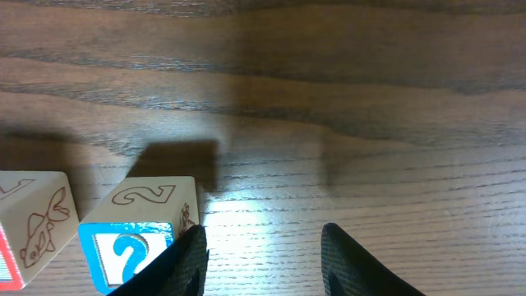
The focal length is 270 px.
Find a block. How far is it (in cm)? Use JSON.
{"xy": [39, 219], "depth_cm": 9.4}
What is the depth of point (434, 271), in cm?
12.5
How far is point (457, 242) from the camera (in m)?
0.12
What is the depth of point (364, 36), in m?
0.09
